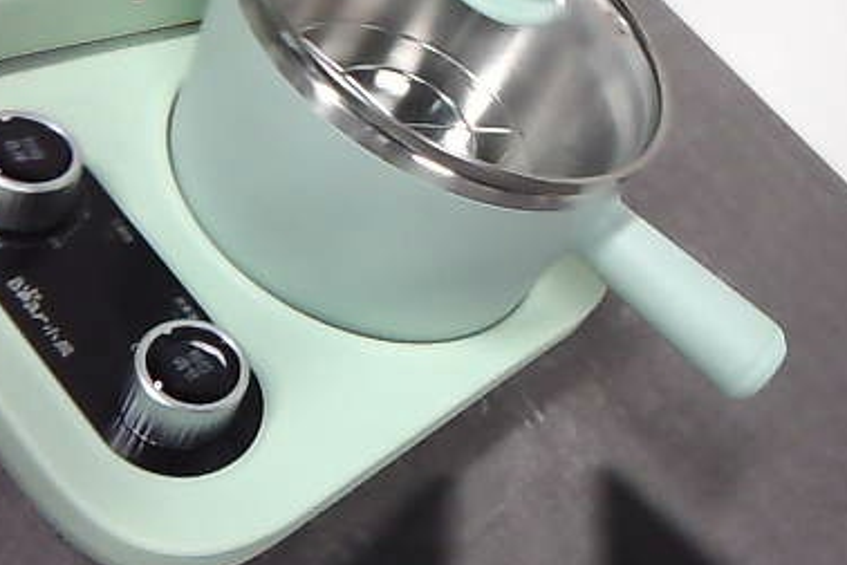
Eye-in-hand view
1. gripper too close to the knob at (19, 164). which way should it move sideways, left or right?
Right
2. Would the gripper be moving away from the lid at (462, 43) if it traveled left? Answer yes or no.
No
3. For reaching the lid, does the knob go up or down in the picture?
Up
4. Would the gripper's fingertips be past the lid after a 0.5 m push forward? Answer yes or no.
Yes
